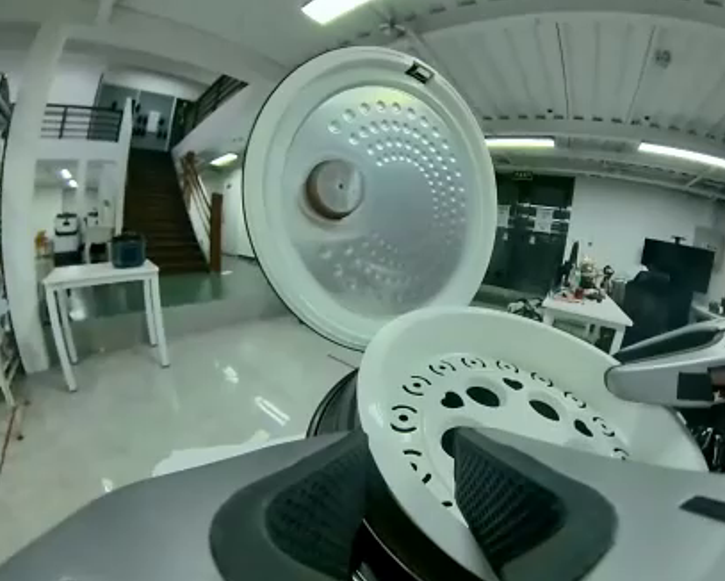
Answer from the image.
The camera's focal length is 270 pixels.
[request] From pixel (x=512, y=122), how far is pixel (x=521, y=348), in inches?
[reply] 154 in.
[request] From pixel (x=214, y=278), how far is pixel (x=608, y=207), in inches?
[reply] 250 in.
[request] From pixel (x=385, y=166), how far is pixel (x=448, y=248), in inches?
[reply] 4 in.
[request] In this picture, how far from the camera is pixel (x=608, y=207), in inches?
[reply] 125 in.
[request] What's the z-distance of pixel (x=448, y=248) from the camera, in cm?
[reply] 27 cm.
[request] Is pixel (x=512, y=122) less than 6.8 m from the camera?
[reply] Yes.
